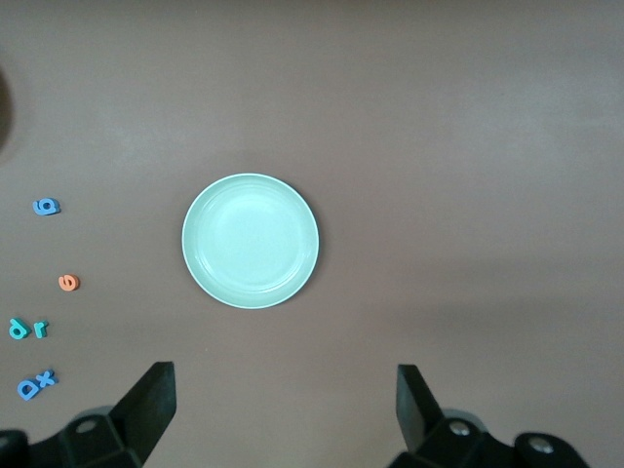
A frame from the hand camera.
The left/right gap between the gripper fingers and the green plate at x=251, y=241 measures 8.0 centimetres to the left.
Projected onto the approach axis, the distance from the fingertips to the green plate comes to 40.7 centimetres.
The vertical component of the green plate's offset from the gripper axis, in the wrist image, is 0.4 centimetres up.
